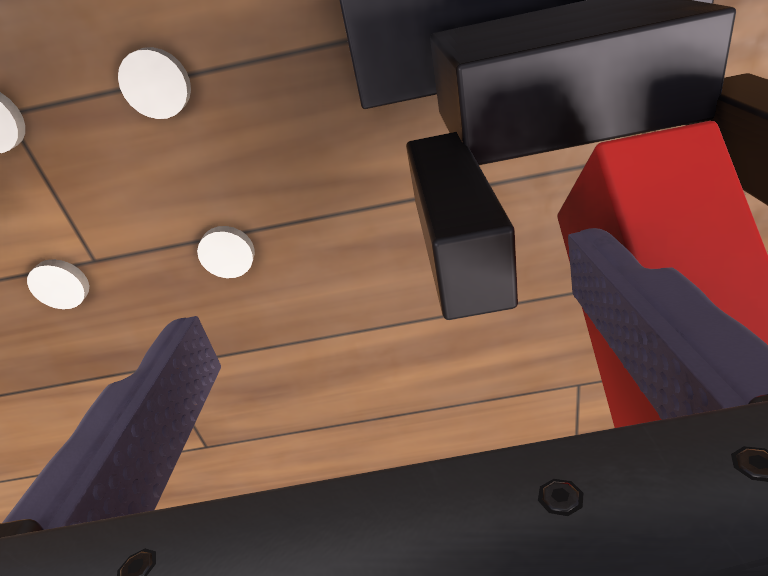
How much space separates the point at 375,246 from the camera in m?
0.350

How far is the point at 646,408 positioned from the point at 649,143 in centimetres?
7.8

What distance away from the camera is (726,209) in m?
0.143

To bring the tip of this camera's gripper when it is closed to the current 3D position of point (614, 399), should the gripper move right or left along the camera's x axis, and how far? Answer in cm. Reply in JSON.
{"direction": "right", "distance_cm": 8.0}

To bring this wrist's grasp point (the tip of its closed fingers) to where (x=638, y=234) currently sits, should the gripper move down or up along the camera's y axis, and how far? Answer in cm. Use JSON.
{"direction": "up", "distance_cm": 2.0}

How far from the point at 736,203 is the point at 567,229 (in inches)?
2.31

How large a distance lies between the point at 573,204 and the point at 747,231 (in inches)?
2.15

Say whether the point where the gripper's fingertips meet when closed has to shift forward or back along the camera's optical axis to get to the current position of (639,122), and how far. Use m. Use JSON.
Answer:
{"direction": "forward", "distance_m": 0.046}

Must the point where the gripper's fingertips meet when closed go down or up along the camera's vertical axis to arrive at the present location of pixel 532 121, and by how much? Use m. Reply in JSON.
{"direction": "up", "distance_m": 0.069}

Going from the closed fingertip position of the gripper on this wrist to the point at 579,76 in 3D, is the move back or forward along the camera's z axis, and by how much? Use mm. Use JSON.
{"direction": "forward", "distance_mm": 35}

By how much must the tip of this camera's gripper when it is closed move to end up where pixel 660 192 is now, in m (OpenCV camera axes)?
(0.080, -0.032, -0.007)

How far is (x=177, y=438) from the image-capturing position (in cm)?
12.9

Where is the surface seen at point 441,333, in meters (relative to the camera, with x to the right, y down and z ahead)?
(0.045, 0.036, 0.396)

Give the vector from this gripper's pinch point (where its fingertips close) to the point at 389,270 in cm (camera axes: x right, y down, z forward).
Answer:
(0.4, -1.7, 20.9)

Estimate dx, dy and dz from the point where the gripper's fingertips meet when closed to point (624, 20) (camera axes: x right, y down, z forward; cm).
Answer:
(9.1, -10.6, 4.0)

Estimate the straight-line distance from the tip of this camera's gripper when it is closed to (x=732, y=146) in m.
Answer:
0.149

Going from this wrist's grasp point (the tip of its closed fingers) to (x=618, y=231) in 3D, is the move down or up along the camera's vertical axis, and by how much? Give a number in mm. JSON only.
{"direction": "up", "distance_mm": 21}

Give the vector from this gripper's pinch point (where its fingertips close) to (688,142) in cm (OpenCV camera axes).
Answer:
(8.9, -4.8, -0.4)

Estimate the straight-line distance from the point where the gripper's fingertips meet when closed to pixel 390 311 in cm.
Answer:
23.0

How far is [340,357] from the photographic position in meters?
0.405
